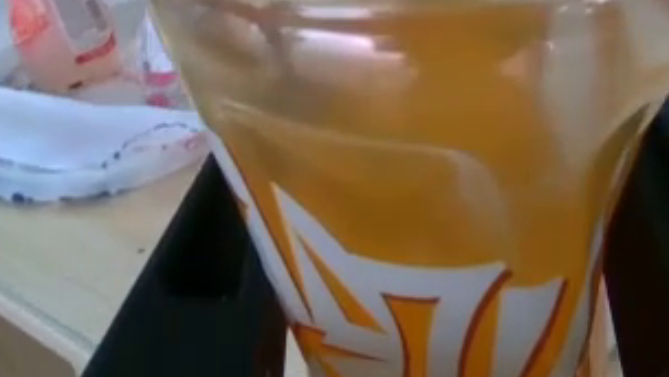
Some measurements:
Prompt: Which is more close to camera, pixel (152, 316) or pixel (27, 316)?
Response: pixel (152, 316)

Prompt: Which is more close to camera, pixel (40, 274) or pixel (650, 300)?
Response: pixel (650, 300)

Prompt: What's the camera depth reading for pixel (69, 263) in millimeters? Number only.
Response: 382

